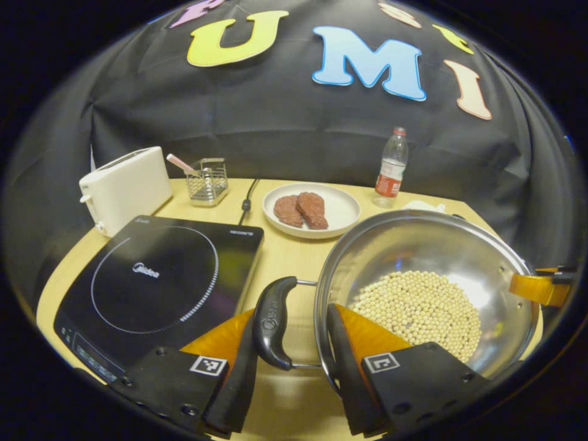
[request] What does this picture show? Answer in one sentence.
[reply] A gripper reaches for the handle of a steel pan full of small pale balls on a table set with kitchen items.
[request] Need depth of the surface at (323, 211) from the camera. No need to be exact.
[reply] about 40 centimeters
[request] Distance of the surface at (380, 94) from the lens? No need to be exact.
[reply] about 40 centimeters
[request] Give me the depth of the surface at (292, 163). No need to be exact.
[reply] about 55 centimeters
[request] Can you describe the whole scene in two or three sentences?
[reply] A light wooden table holds a black induction cooktop, a white toaster, a small wire basket, a plate with two reddish-brown patties, a plastic bottle and a large steel pan of pale round beans or beads. A gripper with black and orange fingers is at the pan's black handle. Behind the table hangs a dark cloth with colourful letters on it.
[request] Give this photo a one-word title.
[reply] Cooking
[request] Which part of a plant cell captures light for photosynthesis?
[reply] The chloroplast
